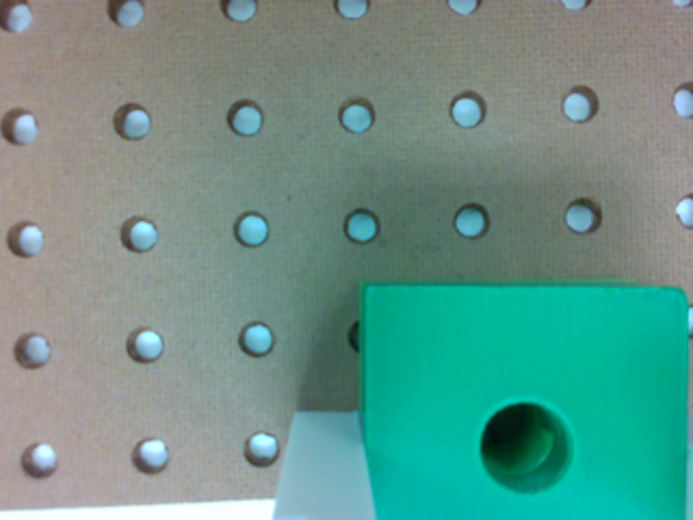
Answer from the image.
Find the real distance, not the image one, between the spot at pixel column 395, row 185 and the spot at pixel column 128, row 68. About 64 millimetres.
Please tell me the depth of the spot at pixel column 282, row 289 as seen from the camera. About 148 millimetres.
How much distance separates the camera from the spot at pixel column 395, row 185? About 148 millimetres.
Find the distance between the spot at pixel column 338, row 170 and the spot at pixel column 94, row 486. About 89 millimetres.
